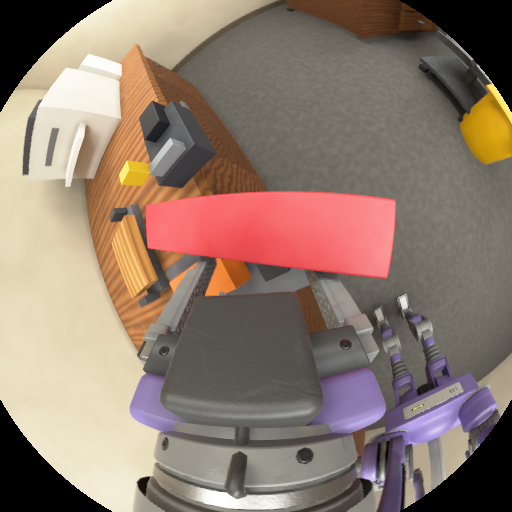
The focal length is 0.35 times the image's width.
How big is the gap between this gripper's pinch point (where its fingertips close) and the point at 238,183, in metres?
0.664

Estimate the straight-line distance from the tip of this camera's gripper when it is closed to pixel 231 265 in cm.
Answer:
10.2

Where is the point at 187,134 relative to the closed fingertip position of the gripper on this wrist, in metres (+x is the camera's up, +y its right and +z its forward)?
(0.222, -0.127, 0.087)

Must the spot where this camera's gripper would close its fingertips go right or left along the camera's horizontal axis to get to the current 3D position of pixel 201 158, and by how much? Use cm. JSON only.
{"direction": "left", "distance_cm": 10.9}

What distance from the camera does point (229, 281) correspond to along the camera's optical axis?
247 mm

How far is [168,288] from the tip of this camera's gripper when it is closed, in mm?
395

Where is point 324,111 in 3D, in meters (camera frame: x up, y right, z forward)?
(1.008, 0.478, 0.877)

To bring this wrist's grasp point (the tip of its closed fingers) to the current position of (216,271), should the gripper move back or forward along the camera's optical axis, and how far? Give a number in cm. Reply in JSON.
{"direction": "forward", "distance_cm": 8.5}

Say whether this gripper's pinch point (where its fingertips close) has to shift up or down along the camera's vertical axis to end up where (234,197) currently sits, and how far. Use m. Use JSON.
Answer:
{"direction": "up", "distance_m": 0.037}

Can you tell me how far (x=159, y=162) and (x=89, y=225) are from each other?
1.032m

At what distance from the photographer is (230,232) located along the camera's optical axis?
4.71 inches

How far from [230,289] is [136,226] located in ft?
1.101

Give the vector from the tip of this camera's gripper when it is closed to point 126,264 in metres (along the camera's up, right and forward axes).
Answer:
(-0.026, -0.361, 0.231)

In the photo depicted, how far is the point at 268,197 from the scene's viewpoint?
4.10 inches

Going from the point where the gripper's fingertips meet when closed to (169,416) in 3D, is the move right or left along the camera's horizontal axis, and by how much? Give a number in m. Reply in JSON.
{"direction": "left", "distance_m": 0.026}

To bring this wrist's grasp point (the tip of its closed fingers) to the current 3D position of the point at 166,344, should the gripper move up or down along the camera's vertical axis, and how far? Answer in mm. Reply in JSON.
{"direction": "down", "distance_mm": 37}

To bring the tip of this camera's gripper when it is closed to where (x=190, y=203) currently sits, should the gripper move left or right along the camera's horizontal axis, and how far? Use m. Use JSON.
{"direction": "left", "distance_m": 0.053}

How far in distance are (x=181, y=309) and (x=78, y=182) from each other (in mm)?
1495

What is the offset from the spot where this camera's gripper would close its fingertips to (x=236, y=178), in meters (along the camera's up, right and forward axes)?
(0.353, -0.090, 0.586)

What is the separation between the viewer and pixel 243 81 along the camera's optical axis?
1024 millimetres
